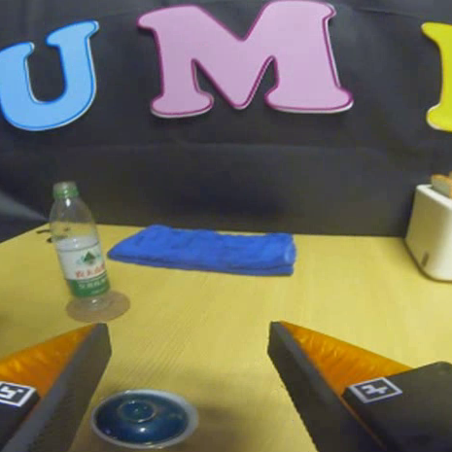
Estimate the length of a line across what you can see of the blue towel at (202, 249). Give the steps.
Physical size ≈ 36.0 cm
Opposite edges: (116, 244), (295, 256)
Size in pixels = √((295 - 116)² + (256 - 244)²) = 179 px
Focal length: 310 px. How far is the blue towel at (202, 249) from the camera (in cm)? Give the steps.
Depth = focal length × physical size / size in pixels = 310 × 36.0 / 179 = 62.3 cm
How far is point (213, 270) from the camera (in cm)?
55.2
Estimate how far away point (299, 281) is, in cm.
49.0
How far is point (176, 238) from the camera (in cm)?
65.5
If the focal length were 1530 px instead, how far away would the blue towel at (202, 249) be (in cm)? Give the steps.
Depth = focal length × physical size / size in pixels = 1530 × 36.0 / 179 = 307.7 cm
